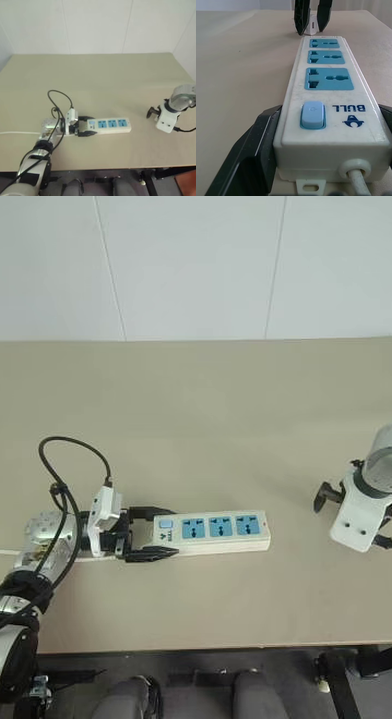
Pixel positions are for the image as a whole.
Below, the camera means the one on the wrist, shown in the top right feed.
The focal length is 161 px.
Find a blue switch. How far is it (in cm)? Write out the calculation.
Position in the image: (312, 115)
Endpoints: (301, 114), (324, 115)
Span in the image = √((324 − 301)² + (115 − 114)²) = 23 px
Real span ≈ 1.2 cm
Distance = focal length × real span / span in the image = 161 × 1.2 / 23 = 8.4 cm
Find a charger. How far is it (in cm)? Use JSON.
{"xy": [312, 25], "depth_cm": 31.6}
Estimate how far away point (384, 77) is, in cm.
18.7
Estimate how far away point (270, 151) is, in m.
0.07
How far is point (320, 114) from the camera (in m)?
0.08
